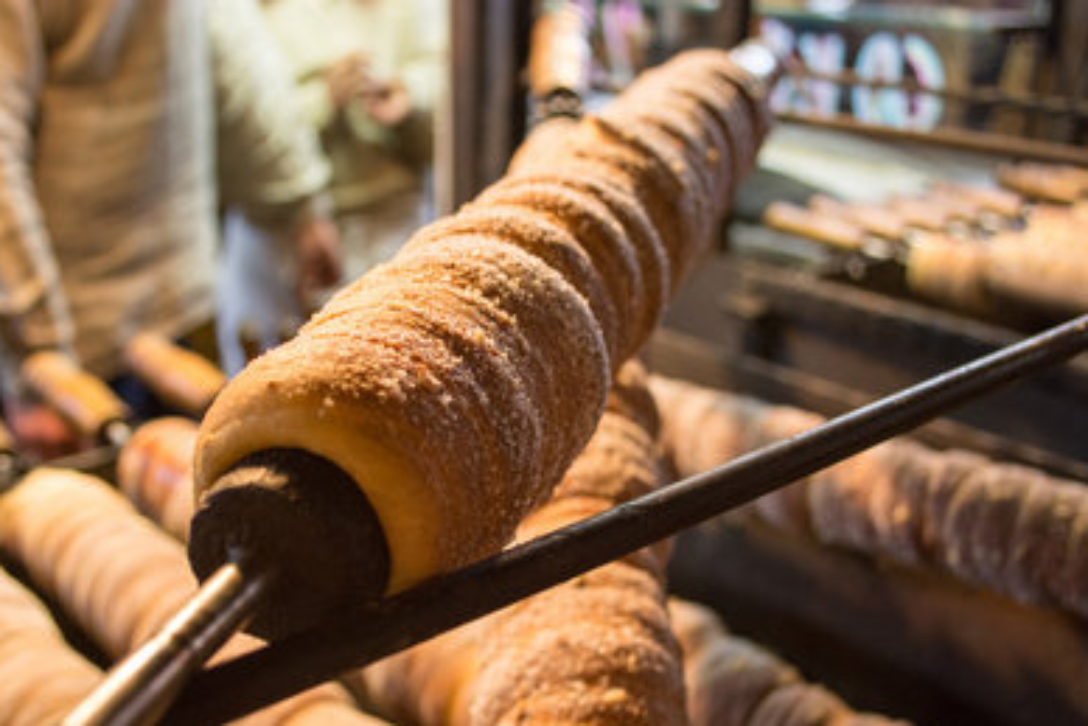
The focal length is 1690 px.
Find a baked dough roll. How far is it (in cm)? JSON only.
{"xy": [489, 334], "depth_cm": 59.4}
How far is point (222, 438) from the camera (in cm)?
55.8
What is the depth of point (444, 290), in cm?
60.3
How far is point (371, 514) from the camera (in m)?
0.552
